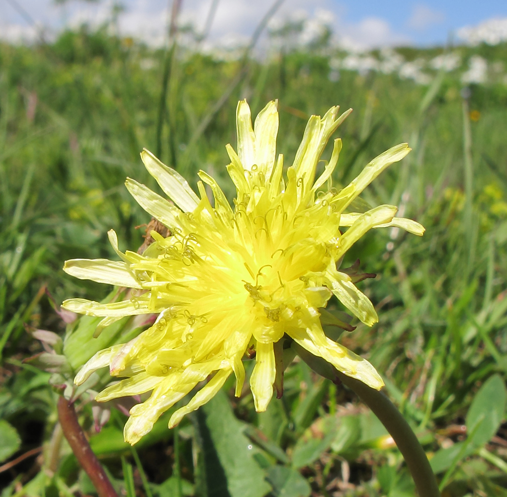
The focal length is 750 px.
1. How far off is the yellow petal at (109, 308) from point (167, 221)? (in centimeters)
1.3cm
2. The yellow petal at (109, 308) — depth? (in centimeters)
7.8cm
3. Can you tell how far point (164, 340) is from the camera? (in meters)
0.076m
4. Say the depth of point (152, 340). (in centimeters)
7.5cm
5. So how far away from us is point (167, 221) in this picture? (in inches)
3.3in
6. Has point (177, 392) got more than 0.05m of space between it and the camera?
Yes
